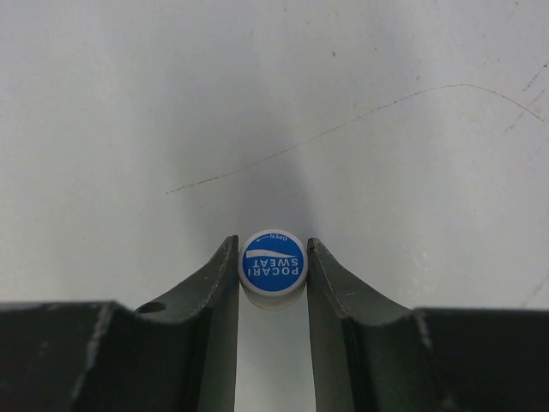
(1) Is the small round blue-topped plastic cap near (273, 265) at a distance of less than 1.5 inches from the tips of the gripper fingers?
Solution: Yep.
